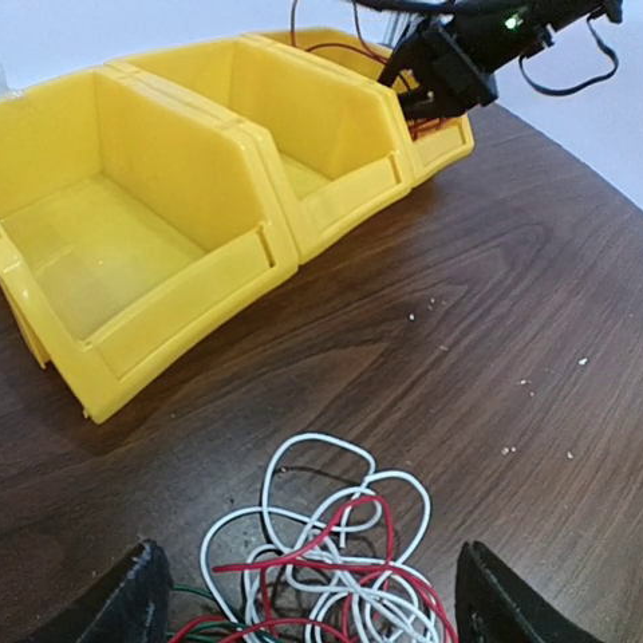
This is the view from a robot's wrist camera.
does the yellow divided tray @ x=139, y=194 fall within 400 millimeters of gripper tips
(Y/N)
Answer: Y
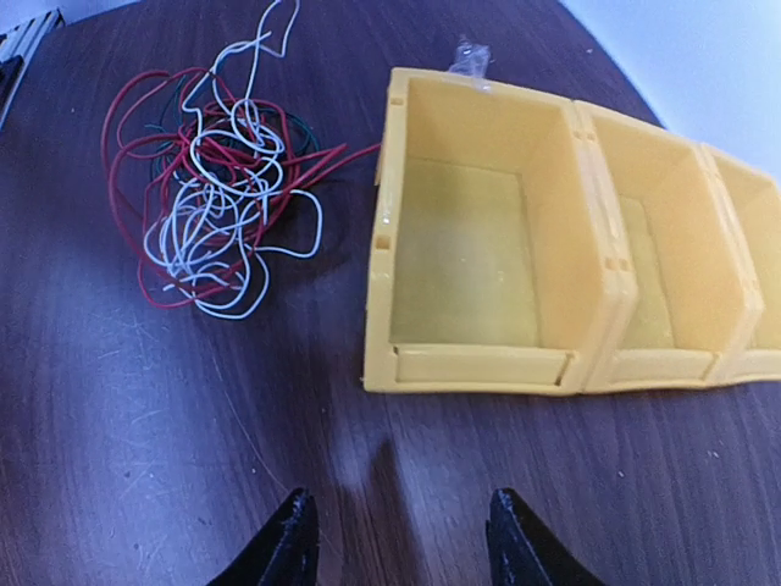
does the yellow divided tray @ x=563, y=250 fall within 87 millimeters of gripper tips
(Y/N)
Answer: N
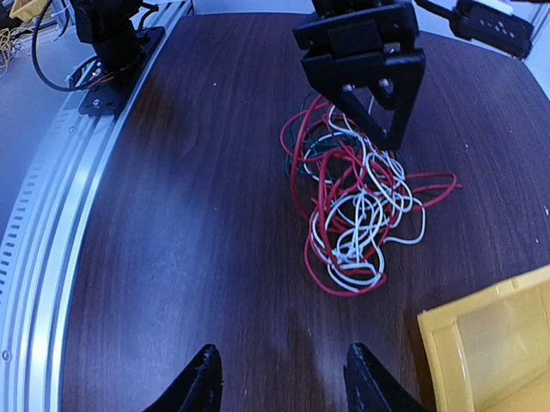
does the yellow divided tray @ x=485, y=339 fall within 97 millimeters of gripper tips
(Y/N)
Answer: N
